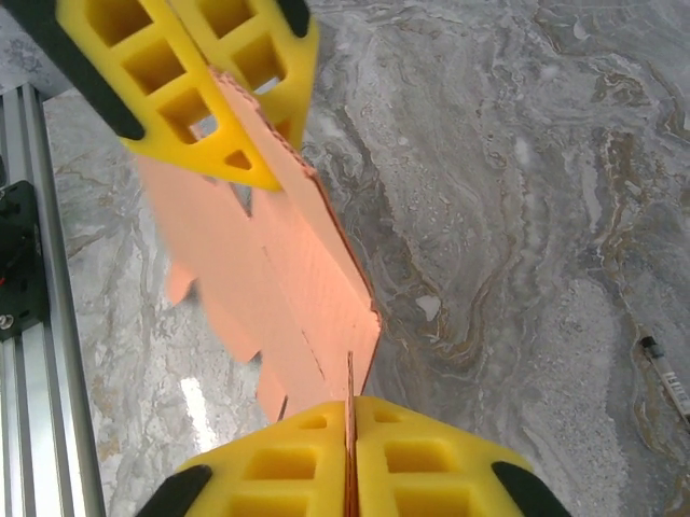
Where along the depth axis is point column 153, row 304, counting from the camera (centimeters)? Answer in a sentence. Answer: The estimated depth of point column 153, row 304 from the camera is 39.2 centimeters.
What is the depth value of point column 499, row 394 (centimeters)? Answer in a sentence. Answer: From the lens, point column 499, row 394 is about 30.2 centimeters away.
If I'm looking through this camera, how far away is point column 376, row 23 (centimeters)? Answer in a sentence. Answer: In camera coordinates, point column 376, row 23 has a depth of 52.6 centimeters.
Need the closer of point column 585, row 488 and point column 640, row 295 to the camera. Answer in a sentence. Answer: Looking at point column 585, row 488 and point column 640, row 295, the camera sits closer to point column 585, row 488.
